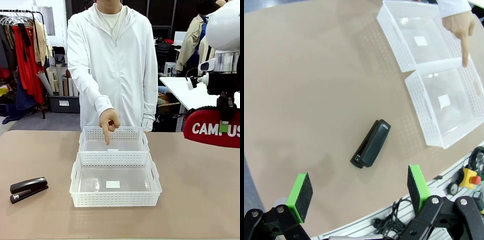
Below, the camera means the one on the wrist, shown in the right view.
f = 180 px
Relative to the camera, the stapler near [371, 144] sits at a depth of 14.8in.
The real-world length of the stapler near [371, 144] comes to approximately 4.7in.
